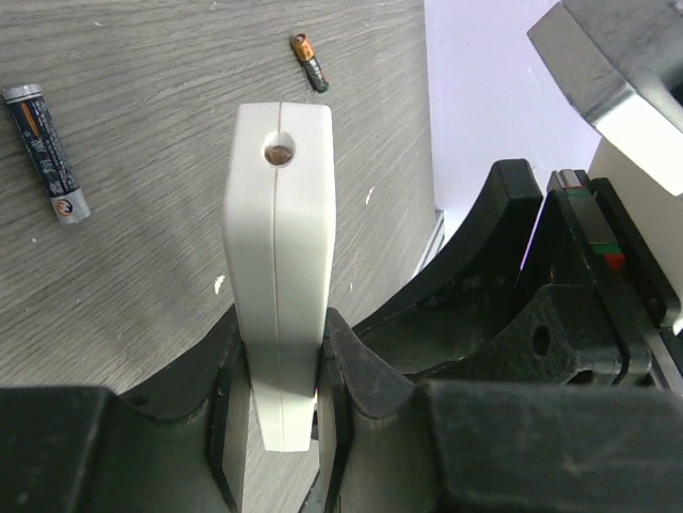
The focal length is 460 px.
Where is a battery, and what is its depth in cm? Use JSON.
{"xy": [24, 96], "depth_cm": 12.9}
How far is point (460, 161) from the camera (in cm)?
67.6
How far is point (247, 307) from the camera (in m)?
0.101
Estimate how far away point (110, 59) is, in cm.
16.4
